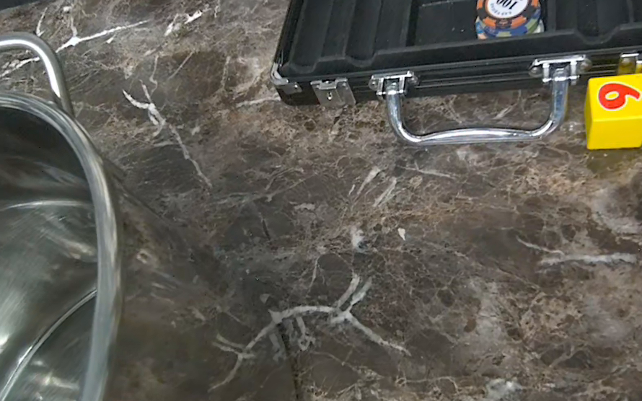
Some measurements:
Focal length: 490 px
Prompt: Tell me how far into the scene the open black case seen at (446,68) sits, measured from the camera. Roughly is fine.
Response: approximately 30 cm

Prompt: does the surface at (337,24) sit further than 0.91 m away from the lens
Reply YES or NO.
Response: NO

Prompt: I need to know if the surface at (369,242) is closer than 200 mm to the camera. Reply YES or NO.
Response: NO

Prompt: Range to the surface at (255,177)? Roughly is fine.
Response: approximately 36 cm

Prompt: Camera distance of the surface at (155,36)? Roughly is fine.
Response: approximately 49 cm

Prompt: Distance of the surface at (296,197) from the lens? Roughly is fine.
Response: approximately 33 cm

